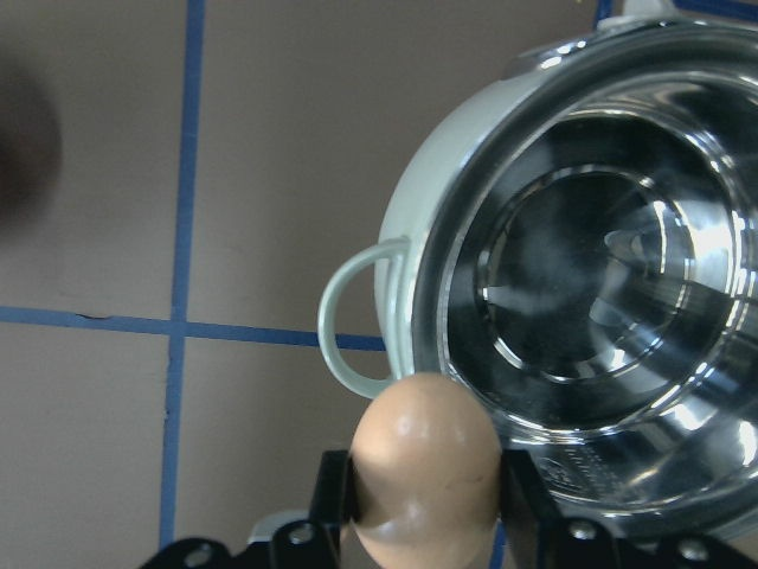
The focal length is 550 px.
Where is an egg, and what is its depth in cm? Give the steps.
Location: (424, 451)
Edges: (354, 471), (499, 471)
Apparent size = 499 - 354 = 145 px
Physical size: about 3.8 cm
Distance = focal length * physical size / apparent size = 550 * 3.8 / 145 = 14.4 cm
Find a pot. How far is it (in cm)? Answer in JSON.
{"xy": [564, 255], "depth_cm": 33.7}
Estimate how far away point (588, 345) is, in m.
0.350
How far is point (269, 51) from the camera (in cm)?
32.3
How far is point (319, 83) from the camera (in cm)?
32.9
